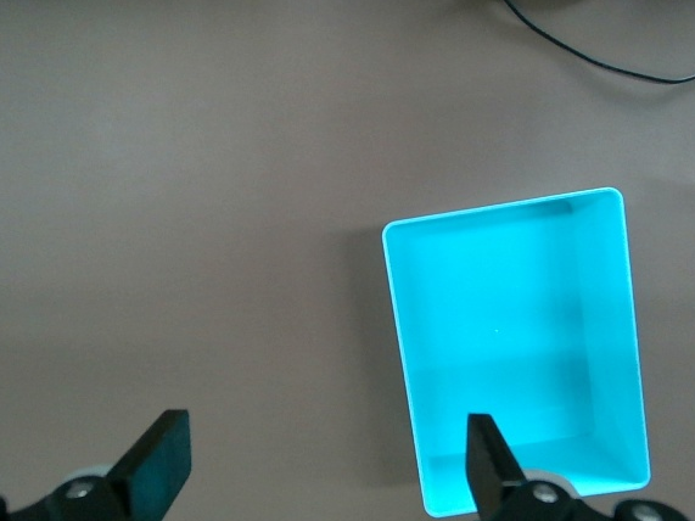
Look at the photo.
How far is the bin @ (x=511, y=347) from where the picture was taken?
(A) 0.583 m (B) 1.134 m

A

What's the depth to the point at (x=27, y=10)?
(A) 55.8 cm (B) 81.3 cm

A

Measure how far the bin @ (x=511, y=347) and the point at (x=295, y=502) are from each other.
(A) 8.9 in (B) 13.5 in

B

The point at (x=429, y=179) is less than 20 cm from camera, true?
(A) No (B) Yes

A

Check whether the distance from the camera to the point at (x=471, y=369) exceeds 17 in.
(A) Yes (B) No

A

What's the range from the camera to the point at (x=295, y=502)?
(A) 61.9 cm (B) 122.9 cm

A

